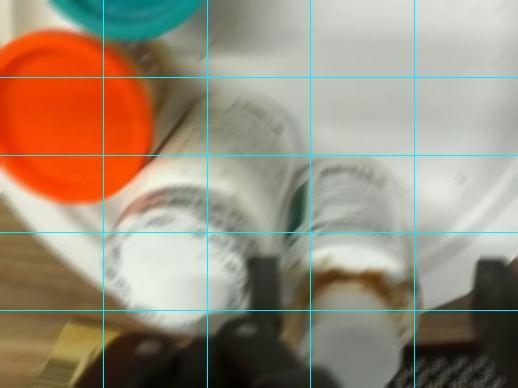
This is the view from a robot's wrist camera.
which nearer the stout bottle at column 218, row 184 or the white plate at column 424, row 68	the stout bottle
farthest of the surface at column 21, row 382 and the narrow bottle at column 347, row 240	the surface at column 21, row 382
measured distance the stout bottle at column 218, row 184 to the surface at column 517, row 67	0.114 m
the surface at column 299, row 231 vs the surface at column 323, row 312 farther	the surface at column 299, row 231
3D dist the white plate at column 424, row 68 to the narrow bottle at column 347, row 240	0.079 m
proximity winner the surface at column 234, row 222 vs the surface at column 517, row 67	the surface at column 234, row 222
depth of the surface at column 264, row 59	0.223 m
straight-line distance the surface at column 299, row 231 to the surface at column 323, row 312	0.035 m
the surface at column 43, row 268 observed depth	0.274 m
